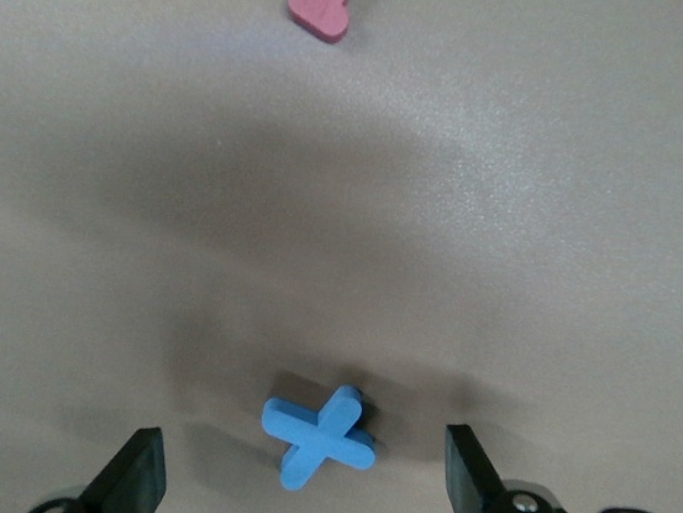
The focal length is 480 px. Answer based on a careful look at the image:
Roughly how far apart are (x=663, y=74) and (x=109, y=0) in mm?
156

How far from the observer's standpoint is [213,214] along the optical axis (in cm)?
14.2

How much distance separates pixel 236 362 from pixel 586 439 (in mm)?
117

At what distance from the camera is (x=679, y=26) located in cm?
13.1

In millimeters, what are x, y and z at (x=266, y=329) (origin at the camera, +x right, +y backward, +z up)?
(-23, -149, -23)

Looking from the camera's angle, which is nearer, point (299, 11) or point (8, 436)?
point (299, 11)

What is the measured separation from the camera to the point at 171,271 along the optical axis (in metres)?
0.145

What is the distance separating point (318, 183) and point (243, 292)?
0.040m

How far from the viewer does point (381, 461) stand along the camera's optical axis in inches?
6.21

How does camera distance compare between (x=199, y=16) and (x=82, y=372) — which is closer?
(x=199, y=16)

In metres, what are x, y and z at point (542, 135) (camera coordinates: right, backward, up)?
(0.058, -0.137, 0.035)

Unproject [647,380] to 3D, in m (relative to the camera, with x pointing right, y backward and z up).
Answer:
(0.098, -0.152, -0.039)

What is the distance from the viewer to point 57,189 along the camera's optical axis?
0.461 ft

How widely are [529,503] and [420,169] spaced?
0.088 meters

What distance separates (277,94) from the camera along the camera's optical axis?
0.444ft

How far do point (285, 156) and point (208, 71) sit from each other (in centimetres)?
3.2

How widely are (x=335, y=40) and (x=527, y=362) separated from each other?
0.369 feet

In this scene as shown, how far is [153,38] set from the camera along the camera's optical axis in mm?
132

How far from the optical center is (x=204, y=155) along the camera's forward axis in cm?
13.9

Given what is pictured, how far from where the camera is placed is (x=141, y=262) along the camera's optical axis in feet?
0.475
